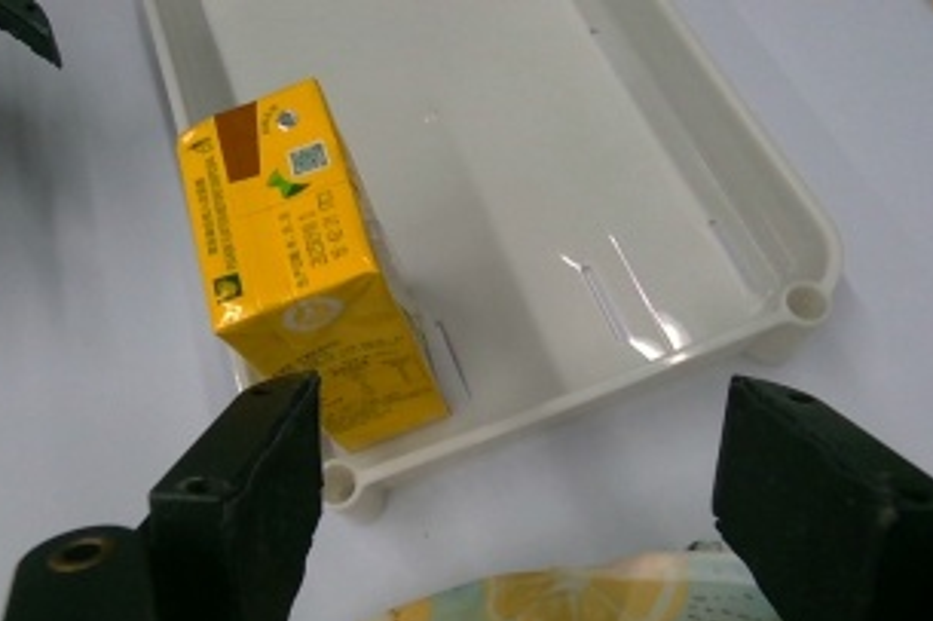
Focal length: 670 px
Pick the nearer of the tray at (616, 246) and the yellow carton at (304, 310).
Comparing how far the tray at (616, 246) and the yellow carton at (304, 310) are from the camera, the nearer is the yellow carton.

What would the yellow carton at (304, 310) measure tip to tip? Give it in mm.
Tip to tip, the yellow carton at (304, 310) measures about 114 mm.

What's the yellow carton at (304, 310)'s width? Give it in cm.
The yellow carton at (304, 310) is roughly 4.1 cm across.

